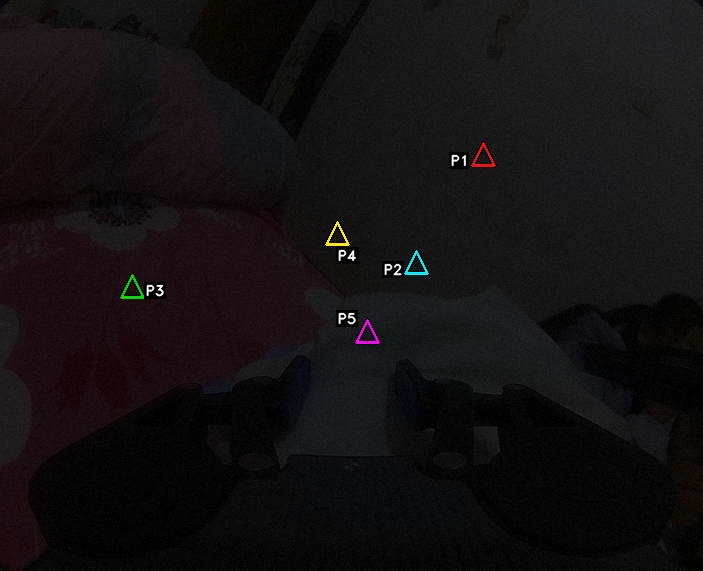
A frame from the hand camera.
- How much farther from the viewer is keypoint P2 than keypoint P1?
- 210 millimetres
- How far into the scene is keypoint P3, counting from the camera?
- 330 millimetres
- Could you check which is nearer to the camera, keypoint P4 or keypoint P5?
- Keypoint P5
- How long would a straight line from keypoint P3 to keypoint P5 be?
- 326 millimetres
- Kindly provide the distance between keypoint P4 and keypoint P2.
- 402 millimetres
